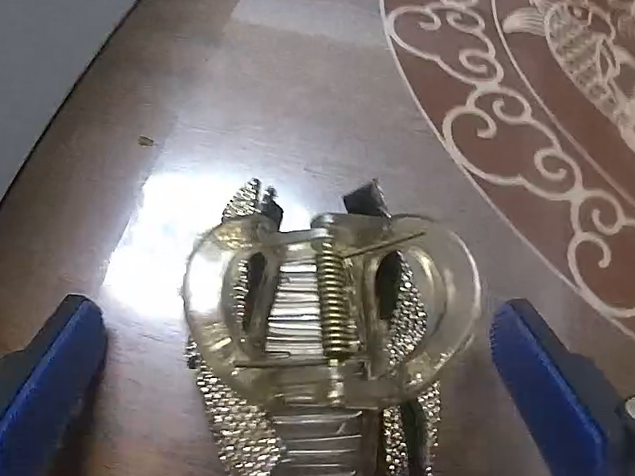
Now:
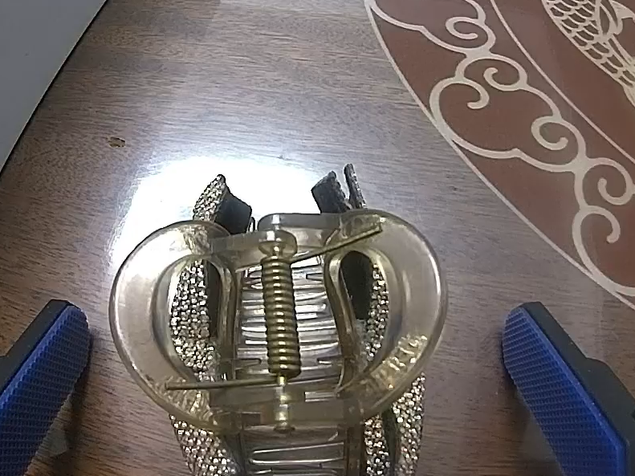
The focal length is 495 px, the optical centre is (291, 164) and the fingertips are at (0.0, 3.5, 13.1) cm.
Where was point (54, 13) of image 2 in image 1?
[90, 11]
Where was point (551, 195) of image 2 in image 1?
[550, 221]
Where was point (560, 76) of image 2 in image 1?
[561, 112]
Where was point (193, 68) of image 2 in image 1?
[220, 78]
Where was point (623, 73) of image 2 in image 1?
[619, 113]
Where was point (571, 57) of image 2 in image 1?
[572, 95]
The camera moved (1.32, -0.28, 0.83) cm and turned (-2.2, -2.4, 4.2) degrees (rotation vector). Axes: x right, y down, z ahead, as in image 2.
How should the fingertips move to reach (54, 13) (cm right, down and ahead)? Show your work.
In image 1: (90, 11)
Lens distortion: too large to triangulate
Estimated depth ≈ 15.3 cm
Right of the camera ≈ -8.2 cm
Down from the camera ≈ -5.3 cm
Offset = (right, down, depth) − fingertips = (-8.2, -5.3, 15.3) − (0.0, 3.5, 13.1) = (-8.2, -8.8, 2.2) cm
Would closing now pinch that exact spot? no
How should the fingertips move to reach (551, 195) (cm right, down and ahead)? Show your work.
In image 1: (550, 221)
Lens distortion: too large to triangulate
Estimated depth ≈ 13.6 cm
Right of the camera ≈ 8.0 cm
Down from the camera ≈ 0.9 cm
Offset = (right, down, depth) − fingertips = (8.0, 0.9, 13.6) − (0.0, 3.5, 13.1) = (8.0, -2.6, 0.5) cm
Would closing now pinch that exact spot? no
